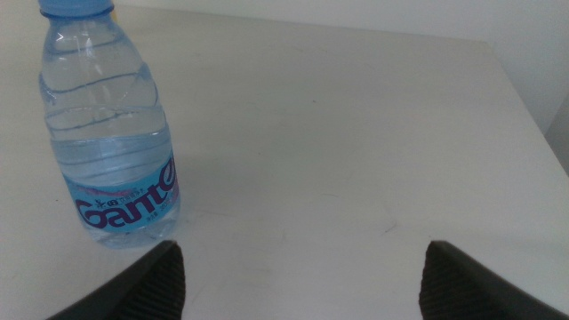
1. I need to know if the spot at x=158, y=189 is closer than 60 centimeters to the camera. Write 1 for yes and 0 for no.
1
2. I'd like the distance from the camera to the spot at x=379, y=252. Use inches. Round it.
About 11 inches
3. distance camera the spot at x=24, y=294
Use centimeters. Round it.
About 24 centimeters
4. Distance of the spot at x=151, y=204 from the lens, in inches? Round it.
About 10 inches
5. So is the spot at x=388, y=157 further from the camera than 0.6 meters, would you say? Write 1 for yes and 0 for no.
0
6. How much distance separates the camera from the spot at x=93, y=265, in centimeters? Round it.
About 26 centimeters
